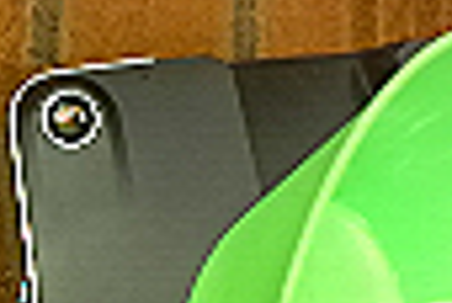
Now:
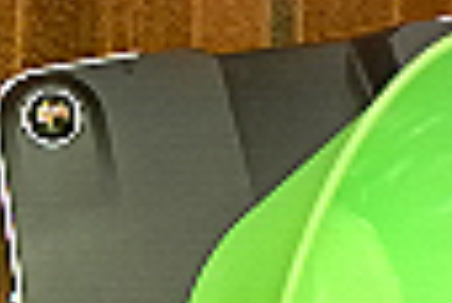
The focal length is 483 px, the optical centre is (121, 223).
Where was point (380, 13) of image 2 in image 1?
hidden
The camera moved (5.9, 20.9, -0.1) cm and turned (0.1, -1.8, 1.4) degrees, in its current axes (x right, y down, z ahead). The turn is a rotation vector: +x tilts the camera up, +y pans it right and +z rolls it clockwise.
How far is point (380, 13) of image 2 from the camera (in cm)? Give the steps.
Match in image 1: hidden, so can't triangulate
Depth: about 84.4 cm
